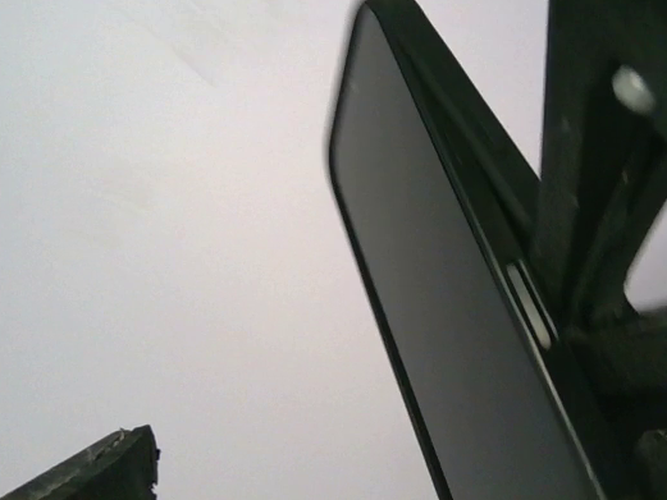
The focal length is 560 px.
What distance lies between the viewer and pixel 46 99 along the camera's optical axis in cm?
48.3

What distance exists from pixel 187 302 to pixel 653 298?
375mm

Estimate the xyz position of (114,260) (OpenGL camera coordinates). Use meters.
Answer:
(-0.182, -0.009, -0.481)

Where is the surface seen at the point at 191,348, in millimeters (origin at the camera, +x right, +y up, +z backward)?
(-119, -83, -479)

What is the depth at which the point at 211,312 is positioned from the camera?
47.5 cm

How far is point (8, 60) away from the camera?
490 mm

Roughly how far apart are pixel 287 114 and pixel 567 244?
0.39 metres

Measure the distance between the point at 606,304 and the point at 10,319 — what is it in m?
0.52

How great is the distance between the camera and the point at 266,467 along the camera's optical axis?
1.532 ft

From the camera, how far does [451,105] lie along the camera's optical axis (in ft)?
0.42

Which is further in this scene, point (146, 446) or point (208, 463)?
point (208, 463)

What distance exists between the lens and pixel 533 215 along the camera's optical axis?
0.10 metres

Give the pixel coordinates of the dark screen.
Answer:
(453, 375)

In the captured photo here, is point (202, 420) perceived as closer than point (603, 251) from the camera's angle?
No

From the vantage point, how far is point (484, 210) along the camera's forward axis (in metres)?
0.11

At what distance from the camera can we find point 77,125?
1.572 ft

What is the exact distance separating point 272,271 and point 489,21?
0.27 meters

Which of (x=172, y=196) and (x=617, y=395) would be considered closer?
(x=617, y=395)
